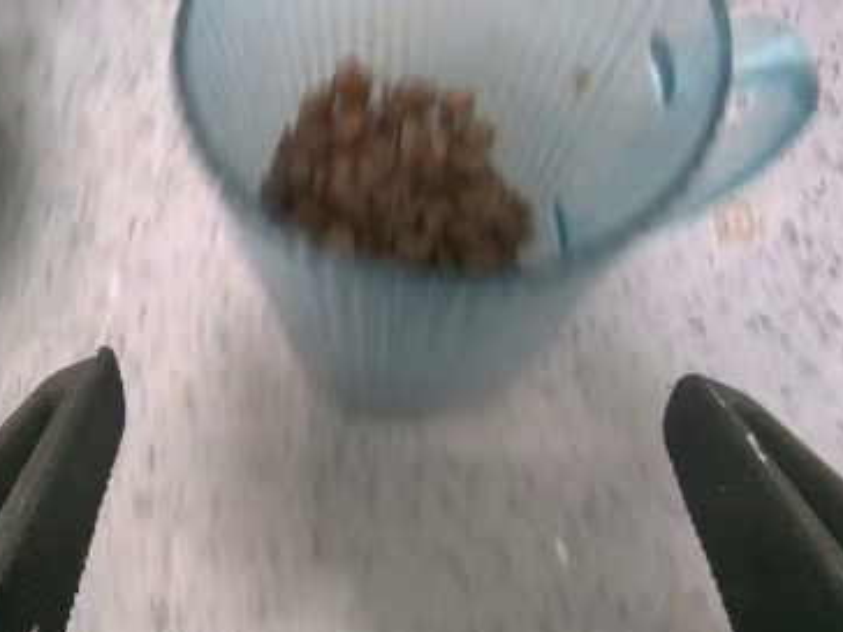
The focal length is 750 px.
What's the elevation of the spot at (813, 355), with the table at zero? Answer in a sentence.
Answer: It's 0 mm up.
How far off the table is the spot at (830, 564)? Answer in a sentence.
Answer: Its height is 118 mm.
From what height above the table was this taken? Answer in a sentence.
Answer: The camera is at 203 mm.
